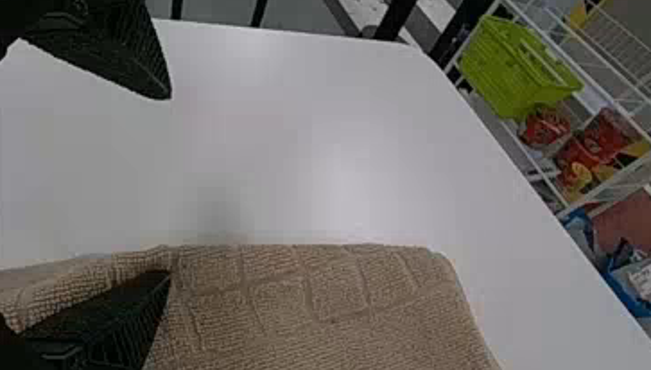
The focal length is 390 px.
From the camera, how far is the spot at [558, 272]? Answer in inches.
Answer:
Somewhere near 11.8 in.
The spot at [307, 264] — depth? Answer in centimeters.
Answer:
21.3 cm or so.
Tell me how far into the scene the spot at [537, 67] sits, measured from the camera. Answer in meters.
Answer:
Close to 1.280 m.
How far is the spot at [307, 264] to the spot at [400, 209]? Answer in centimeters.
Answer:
I'd say 9.5 cm.
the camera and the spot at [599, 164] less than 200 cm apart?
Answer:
yes
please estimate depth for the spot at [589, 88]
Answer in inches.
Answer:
Roughly 50.4 in from the viewpoint.
